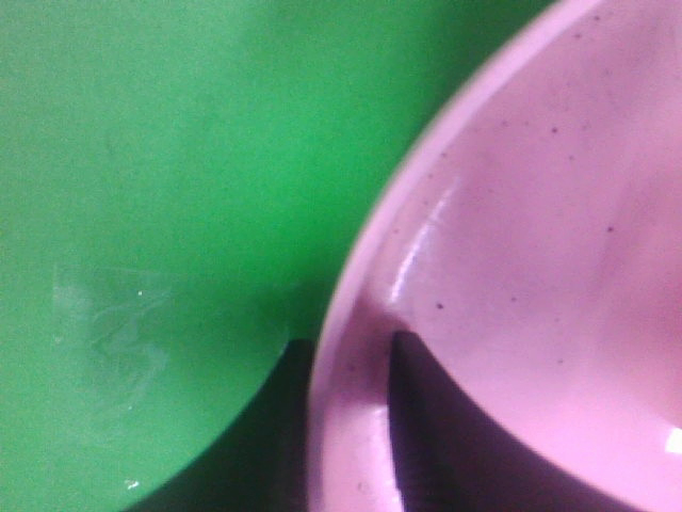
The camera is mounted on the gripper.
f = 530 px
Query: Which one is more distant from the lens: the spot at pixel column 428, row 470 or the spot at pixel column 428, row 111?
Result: Out of the spot at pixel column 428, row 470 and the spot at pixel column 428, row 111, the one further from the camera is the spot at pixel column 428, row 111.
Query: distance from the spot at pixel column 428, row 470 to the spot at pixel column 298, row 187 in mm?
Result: distance from the spot at pixel column 428, row 470 to the spot at pixel column 298, row 187 is roughly 57 millimetres
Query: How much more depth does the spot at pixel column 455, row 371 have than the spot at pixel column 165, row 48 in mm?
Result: Along the optical axis, the spot at pixel column 455, row 371 is offset behind the spot at pixel column 165, row 48 by 25 millimetres.
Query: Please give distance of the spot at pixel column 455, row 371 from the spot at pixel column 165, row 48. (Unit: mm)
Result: Taking depth into account, the spot at pixel column 455, row 371 and the spot at pixel column 165, row 48 are 89 millimetres apart.
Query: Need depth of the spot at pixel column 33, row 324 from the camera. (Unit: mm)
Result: The camera's distance to the spot at pixel column 33, row 324 comes out to 111 millimetres.
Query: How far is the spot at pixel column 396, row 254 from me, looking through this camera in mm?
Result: In this image, the depth of the spot at pixel column 396, row 254 is roughly 112 millimetres.
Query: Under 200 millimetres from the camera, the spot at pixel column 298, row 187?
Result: yes
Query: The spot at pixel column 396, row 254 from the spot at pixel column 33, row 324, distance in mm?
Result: A straight line from the spot at pixel column 396, row 254 to the spot at pixel column 33, row 324 would be 77 millimetres long.
